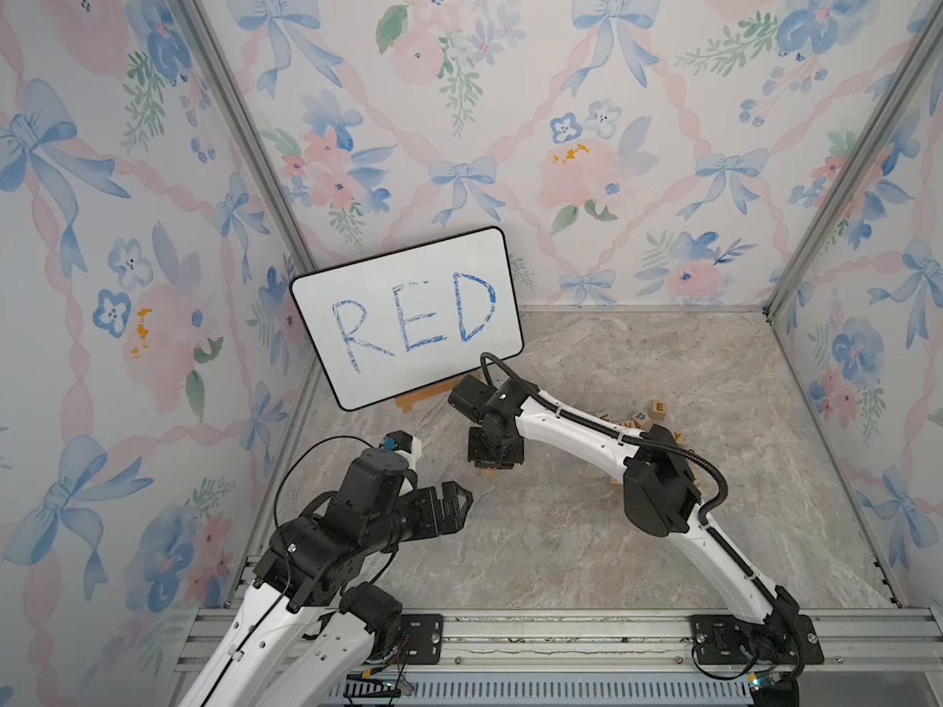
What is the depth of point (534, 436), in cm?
68.1
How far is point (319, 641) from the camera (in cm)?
60.5
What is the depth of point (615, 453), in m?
0.596
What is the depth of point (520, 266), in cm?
117.3
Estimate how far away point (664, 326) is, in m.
1.207
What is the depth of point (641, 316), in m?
1.233
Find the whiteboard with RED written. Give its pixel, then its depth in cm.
(400, 321), 94.2 cm
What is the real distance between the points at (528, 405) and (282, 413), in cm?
68.1
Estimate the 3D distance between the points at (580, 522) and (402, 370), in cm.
46.3
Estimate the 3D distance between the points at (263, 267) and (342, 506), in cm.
70.4
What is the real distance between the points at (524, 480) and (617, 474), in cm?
36.8
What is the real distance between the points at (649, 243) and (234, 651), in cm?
104.7
